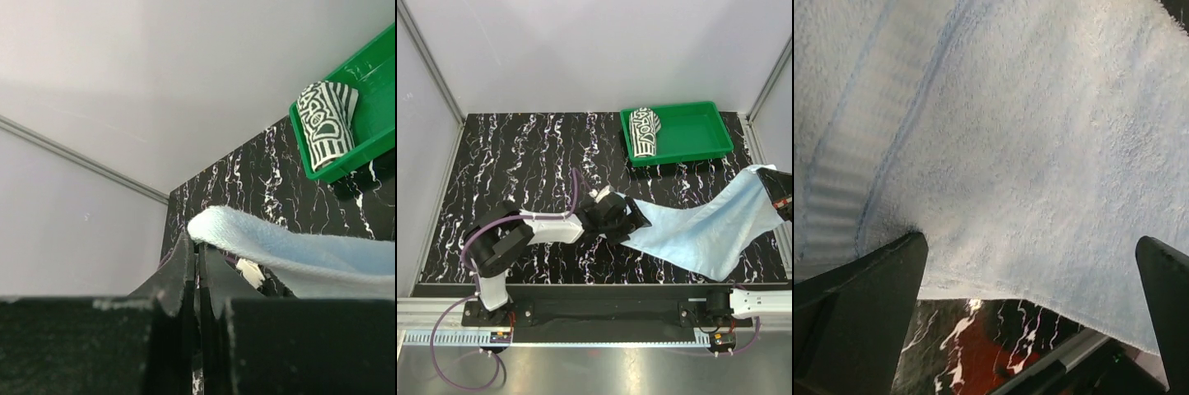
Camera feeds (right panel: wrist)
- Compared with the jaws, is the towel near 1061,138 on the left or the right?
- right
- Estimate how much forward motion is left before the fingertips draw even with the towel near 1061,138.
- approx. 6.2 centimetres
